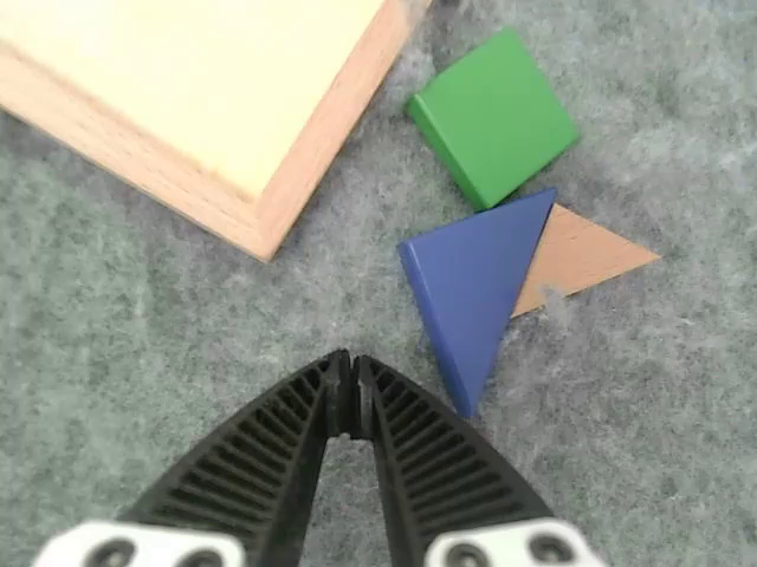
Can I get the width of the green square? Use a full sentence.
Width-wise, the green square comes in at 1.4 inches.
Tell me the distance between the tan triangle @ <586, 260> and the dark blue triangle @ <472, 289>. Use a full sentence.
The dark blue triangle @ <472, 289> lies at a distance from the tan triangle @ <586, 260> of about 1.3 inches.
